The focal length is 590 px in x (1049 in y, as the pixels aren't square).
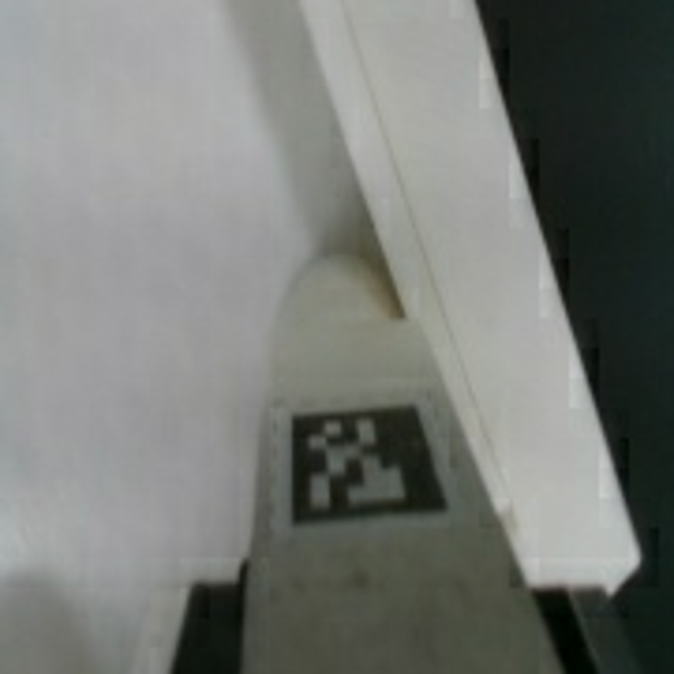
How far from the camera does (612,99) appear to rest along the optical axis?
13.9 cm

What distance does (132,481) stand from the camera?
15.0cm

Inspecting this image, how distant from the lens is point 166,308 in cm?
14.3

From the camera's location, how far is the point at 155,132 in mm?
135

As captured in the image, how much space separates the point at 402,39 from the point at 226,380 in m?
0.07

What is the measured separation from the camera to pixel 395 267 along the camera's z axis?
0.380 ft

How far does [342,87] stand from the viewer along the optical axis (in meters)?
0.11

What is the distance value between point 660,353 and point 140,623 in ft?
0.46

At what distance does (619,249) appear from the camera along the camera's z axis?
0.477 ft

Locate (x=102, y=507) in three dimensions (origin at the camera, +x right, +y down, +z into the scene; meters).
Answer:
(-0.059, 0.024, 0.151)

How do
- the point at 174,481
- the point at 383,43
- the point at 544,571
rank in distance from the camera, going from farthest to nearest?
the point at 174,481
the point at 544,571
the point at 383,43

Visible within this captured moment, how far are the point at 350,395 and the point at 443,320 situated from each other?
0.03 metres

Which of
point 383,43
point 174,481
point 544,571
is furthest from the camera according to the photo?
point 174,481

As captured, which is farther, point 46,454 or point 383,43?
point 46,454

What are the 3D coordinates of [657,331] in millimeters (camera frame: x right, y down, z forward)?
(80, -1, 149)

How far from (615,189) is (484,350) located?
49mm

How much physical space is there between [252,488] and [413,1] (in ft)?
0.26

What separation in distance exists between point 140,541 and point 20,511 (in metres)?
0.03

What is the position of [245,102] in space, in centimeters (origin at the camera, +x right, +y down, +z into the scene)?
(-2.1, -3.0, 13.5)

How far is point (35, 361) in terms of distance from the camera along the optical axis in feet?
0.47

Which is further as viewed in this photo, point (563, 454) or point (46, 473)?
point (46, 473)

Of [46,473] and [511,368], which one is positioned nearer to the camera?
[511,368]

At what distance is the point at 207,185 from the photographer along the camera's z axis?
138 mm
